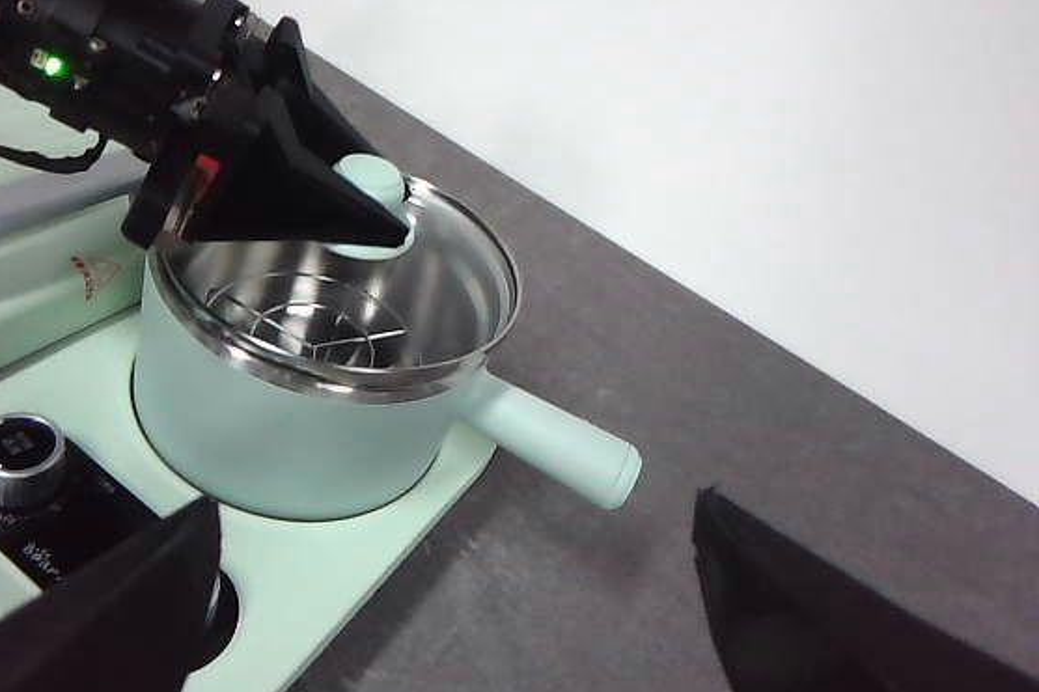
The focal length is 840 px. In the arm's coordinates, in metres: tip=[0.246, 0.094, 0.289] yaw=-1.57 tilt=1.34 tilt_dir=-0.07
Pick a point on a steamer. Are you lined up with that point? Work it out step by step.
Steamer: pixel (277, 416)
Going straight down, the gripper lands: below the picture
Gap right in the picture: about -0.032 m
Gap up in the picture: about 0.158 m
Picture right, in the arm's axes = (cos(yaw), sin(yaw)) = (cos(-1.57), sin(-1.57)) = (0.001, -1.000)
Picture up, in the arm's axes = (-sin(yaw), cos(yaw)) = (1.000, 0.001)
Move = gap right * picture right + gap up * picture up = -0.032 * (0.001, -1.000) + 0.158 * (1.000, 0.001) = (0.158, 0.032) m
New position = tip + move = (0.246, 0.094) + (0.158, 0.032) = (0.404, 0.126) m
Length of the move = sqrt(0.158^2 + 0.032^2) = 0.161 m
Lined up (within 0.02 m)? 0.161 >= 0.02, so no
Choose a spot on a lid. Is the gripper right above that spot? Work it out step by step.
Lid: pixel (377, 183)
Going straight down, the gripper lands: below the picture
Gap right in the picture: about -0.016 m
Gap up in the picture: about 0.230 m
Picture right, in the arm's axes = (cos(yaw), sin(yaw)) = (cos(-1.57), sin(-1.57)) = (0.001, -1.000)
Picture up, in the arm's axes = (-sin(yaw), cos(yaw)) = (1.000, 0.001)
Move = gap right * picture right + gap up * picture up = -0.016 * (0.001, -1.000) + 0.230 * (1.000, 0.001) = (0.230, 0.016) m
New position = tip + move = (0.246, 0.094) + (0.230, 0.016) = (0.476, 0.110) m
Length of the move = sqrt(0.230^2 + 0.016^2) = 0.231 m
Lined up (within 0.02 m)? 0.231 >= 0.02, so no
